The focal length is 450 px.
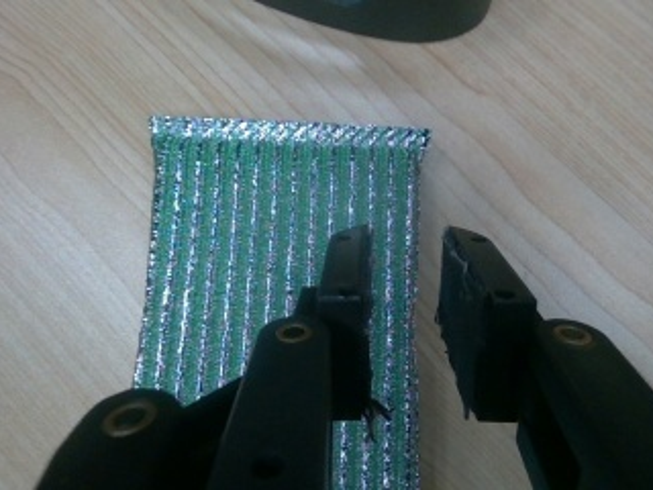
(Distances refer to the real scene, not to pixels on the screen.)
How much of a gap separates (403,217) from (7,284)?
136 mm

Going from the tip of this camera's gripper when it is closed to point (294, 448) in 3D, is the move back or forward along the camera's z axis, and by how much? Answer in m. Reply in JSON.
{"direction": "back", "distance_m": 0.061}

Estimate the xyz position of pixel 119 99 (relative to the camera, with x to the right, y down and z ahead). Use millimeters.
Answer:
(-76, -54, 169)

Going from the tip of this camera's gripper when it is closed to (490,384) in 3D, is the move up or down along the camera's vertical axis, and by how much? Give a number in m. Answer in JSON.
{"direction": "down", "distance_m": 0.018}

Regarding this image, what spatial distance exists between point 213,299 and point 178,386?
2.9 cm

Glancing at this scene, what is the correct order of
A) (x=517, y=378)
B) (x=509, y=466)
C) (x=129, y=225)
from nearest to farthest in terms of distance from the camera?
(x=517, y=378) < (x=509, y=466) < (x=129, y=225)

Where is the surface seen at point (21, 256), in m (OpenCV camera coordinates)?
(-0.104, 0.004, 0.160)

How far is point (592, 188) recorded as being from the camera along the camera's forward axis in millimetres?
154

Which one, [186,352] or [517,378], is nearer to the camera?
[517,378]

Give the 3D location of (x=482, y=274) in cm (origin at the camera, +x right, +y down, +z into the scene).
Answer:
(2.9, 0.5, 7.9)

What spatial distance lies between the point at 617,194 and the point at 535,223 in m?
0.03

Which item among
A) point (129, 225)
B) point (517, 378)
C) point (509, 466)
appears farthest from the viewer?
point (129, 225)

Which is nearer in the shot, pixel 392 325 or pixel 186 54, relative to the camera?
pixel 392 325

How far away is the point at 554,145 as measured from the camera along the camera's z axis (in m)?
0.16

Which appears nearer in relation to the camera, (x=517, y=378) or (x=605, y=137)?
(x=517, y=378)

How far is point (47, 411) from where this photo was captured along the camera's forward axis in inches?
5.94

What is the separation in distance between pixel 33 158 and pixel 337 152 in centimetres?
10.9

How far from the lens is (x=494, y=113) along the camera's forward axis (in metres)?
0.16

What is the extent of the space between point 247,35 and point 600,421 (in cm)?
16.9

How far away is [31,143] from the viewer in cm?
16.7

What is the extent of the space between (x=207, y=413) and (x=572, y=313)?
0.13m

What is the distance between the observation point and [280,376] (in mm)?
63

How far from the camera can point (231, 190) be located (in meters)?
0.15

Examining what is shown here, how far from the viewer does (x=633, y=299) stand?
147 mm

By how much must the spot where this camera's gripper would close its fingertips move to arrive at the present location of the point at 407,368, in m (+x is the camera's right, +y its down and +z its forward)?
(0.008, 0.033, 0.028)

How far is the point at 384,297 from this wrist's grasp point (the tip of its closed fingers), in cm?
3.4

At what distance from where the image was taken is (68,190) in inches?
6.44
